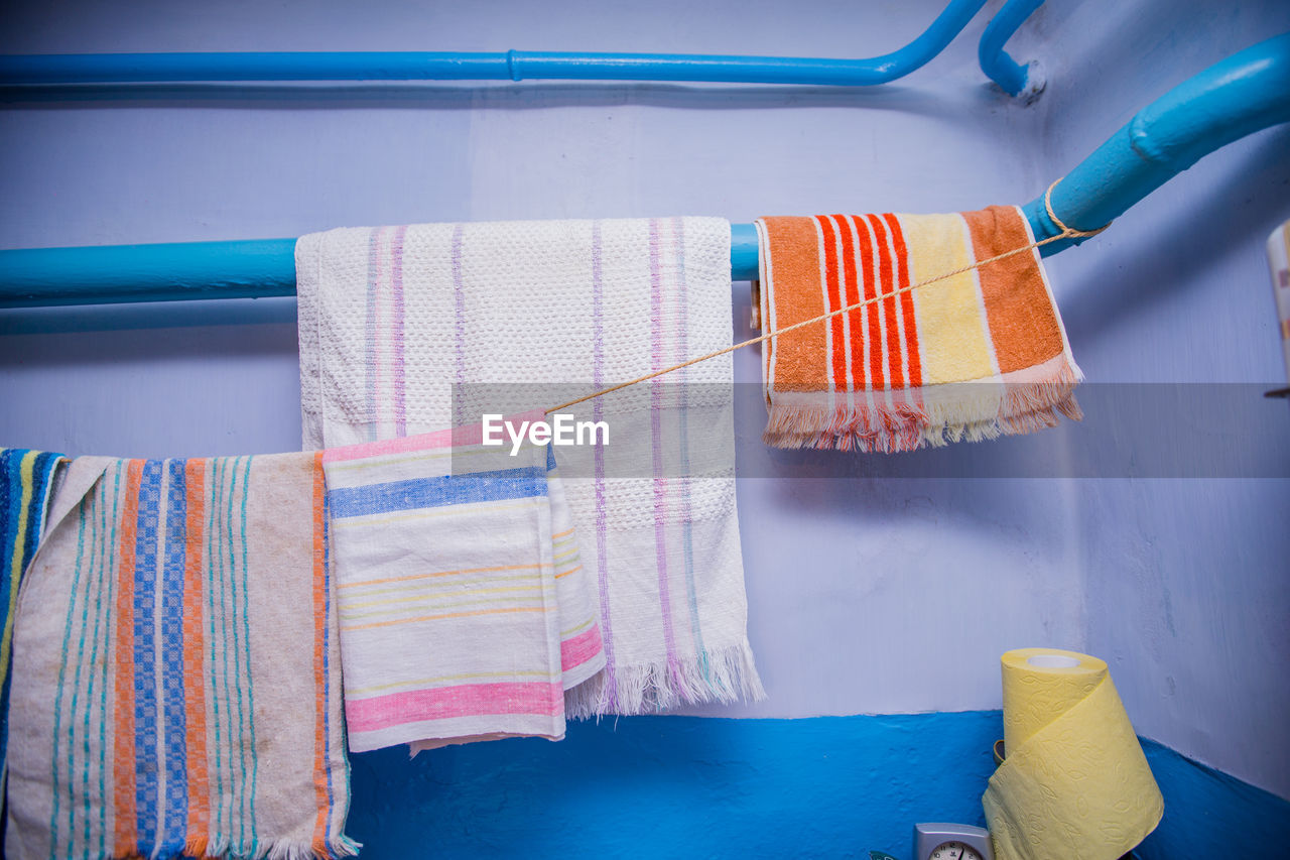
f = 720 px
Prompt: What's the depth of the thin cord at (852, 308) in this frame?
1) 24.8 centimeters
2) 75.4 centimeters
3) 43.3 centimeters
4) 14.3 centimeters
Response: 2

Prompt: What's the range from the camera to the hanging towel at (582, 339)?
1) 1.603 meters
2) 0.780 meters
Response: 2

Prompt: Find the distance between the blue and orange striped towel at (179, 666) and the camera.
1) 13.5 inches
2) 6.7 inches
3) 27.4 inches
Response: 3

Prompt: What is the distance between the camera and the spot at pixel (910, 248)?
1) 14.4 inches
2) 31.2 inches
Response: 2

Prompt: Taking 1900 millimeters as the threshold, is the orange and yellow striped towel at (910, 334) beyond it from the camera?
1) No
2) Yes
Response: 1

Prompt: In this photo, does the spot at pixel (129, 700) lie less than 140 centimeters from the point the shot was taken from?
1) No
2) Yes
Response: 2

